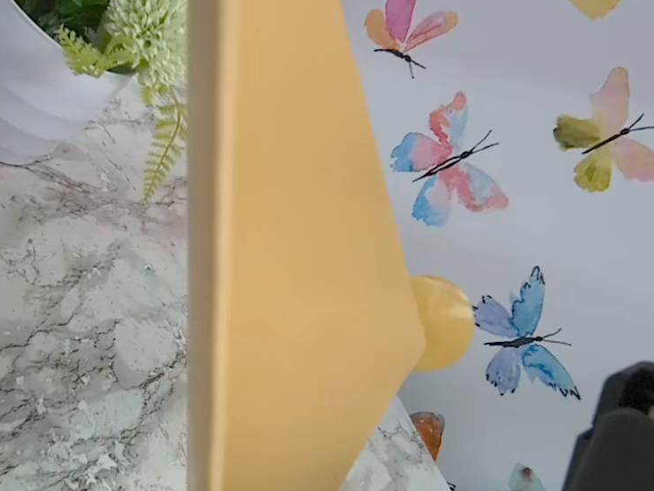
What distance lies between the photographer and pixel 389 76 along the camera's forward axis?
86.3 centimetres

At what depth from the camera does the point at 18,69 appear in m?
0.359

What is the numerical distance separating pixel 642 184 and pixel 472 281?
194 millimetres

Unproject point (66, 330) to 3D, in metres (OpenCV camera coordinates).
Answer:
(-0.182, 0.056, 0.387)

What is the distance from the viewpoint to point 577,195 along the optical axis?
76.2 cm

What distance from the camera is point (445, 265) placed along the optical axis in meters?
0.825

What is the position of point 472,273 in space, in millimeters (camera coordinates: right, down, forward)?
(169, 35, 809)

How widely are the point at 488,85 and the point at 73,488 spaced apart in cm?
66.4

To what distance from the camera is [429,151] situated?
0.836 metres

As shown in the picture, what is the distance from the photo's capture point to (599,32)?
0.757m

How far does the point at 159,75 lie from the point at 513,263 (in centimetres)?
53.3

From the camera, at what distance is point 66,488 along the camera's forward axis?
1.053ft

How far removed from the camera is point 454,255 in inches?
32.25

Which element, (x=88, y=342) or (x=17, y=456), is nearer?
(x=17, y=456)

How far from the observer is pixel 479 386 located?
2.630ft

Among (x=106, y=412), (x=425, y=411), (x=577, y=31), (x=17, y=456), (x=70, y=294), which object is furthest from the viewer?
(x=425, y=411)

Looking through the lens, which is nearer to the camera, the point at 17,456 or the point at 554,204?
the point at 17,456

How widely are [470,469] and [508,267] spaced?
9.52 inches

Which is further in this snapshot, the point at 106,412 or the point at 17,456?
the point at 106,412

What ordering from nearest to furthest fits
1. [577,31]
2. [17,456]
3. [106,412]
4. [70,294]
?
1. [17,456]
2. [106,412]
3. [70,294]
4. [577,31]

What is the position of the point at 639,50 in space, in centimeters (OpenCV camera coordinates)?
(31.3, -18.9, 74.0)

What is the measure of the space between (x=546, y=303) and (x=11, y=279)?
608mm

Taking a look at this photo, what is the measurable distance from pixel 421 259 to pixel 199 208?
77.8cm
